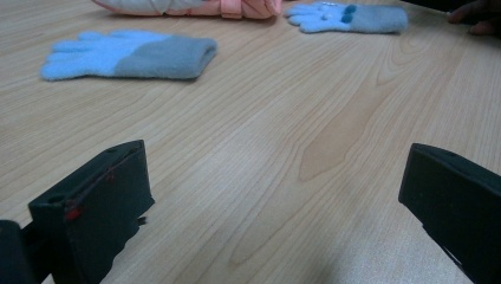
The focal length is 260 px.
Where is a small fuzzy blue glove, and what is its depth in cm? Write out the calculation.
Pixel: (124, 53)
Opposite edges: (50, 55), (214, 53)
Apparent size = √((214 − 50)² + (55 − 53)²) = 164 px
Real size ≈ 13.6 cm
Distance = focal length × real size / apparent size = 260 × 13.6 / 164 = 21.6 cm
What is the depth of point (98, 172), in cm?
6.6
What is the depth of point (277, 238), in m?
0.123
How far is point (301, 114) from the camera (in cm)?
18.6
